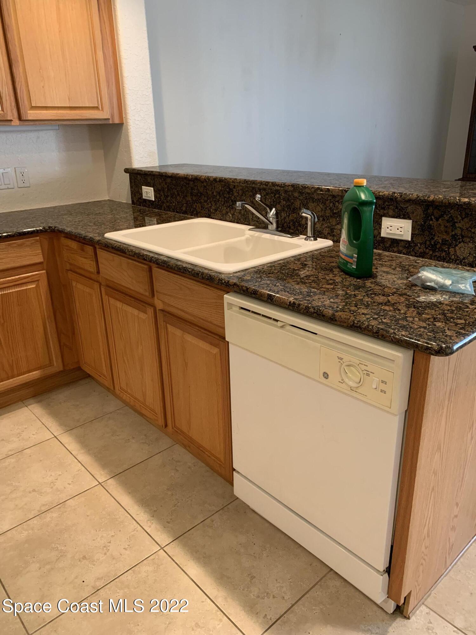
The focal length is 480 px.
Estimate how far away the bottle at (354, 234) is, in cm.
146.7
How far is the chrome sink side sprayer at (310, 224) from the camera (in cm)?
181.9
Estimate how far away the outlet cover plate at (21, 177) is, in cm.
283.8
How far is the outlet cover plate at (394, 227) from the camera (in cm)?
168.6
